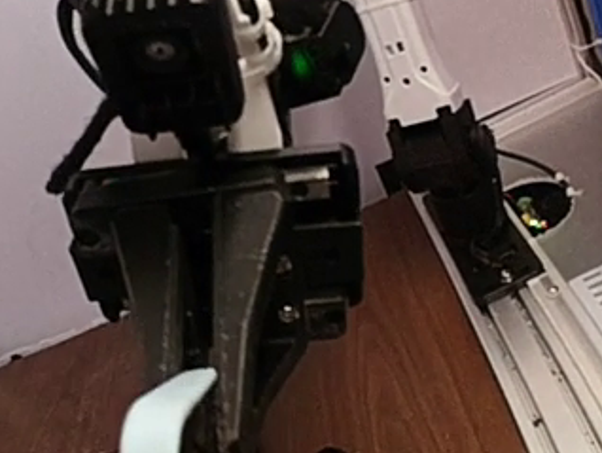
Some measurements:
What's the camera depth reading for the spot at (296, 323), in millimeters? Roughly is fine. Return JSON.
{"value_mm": 215}

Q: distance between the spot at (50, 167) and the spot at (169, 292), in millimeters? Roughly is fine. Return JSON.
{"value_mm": 672}

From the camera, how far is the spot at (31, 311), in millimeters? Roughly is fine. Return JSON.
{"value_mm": 887}

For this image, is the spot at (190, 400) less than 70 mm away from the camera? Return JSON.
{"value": false}

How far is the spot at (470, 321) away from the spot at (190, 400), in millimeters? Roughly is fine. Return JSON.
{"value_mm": 454}

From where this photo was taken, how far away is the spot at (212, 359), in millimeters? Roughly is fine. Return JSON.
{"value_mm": 163}

